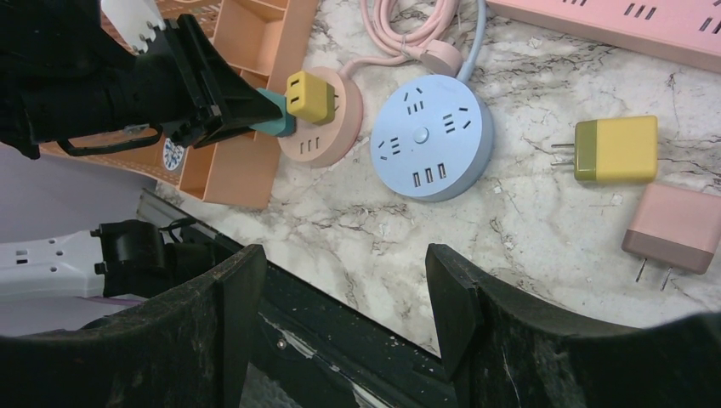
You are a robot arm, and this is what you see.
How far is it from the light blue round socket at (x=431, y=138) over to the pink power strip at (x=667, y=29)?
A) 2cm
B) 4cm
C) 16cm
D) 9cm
C
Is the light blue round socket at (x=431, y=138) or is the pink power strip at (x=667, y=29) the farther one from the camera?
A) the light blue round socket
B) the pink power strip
A
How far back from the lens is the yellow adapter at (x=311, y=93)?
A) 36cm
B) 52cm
A
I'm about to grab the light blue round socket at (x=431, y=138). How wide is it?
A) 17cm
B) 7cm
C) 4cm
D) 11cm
D
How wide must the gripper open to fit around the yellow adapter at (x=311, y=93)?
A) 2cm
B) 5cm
B
